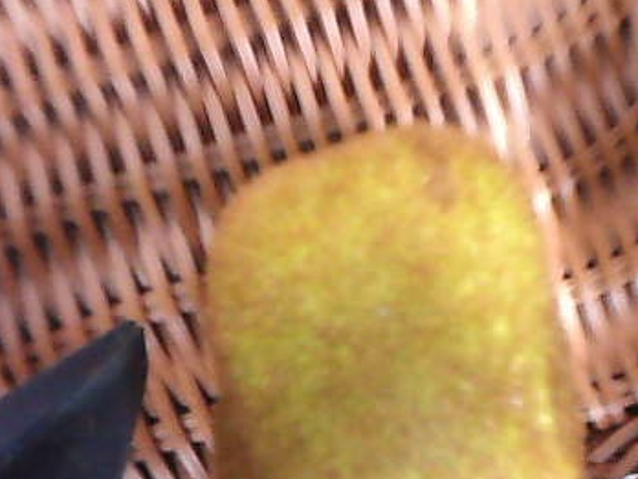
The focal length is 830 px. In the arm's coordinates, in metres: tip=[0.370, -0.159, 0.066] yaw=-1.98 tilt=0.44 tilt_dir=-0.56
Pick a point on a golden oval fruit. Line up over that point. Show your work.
Golden oval fruit: pixel (391, 360)
Spot straight below the gripper: (410, 340)
Gap right in the picture ≈ -0.004 m
Gap up in the picture ≈ 0.001 m
Picture right, in the arm's axes = (cos(yaw), sin(yaw)) = (cos(-1.98), sin(-1.98)) = (-0.398, -0.917)
Picture up, in the arm's axes = (-sin(yaw), cos(yaw)) = (0.917, -0.398)
Move = gap right × picture right + gap up × picture up = -0.004 × (-0.398, -0.917) + 0.001 × (0.917, -0.398) = (0.003, 0.003) m
Goal = tip + move = (0.370, -0.159) + (0.003, 0.003) = (0.373, -0.156) m
Distance to move = √(0.003² + 0.003²) = 0.004 m
Already lined up (within 0.02 m)? 0.004 < 0.02, so yes
